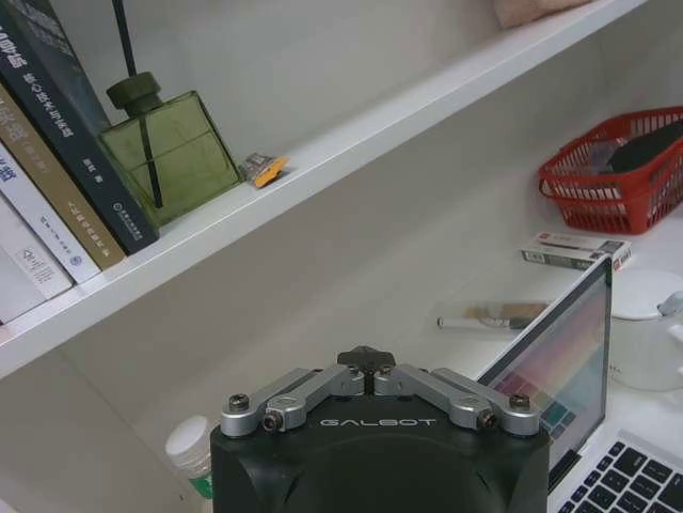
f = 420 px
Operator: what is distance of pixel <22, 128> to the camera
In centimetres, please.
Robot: 27 centimetres
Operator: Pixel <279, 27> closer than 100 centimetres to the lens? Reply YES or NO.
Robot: YES
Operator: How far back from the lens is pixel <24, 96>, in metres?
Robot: 0.27 metres
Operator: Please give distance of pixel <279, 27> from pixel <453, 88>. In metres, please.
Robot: 0.26 metres
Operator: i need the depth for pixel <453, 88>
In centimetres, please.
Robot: 36 centimetres
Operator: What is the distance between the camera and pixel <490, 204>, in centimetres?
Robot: 70 centimetres
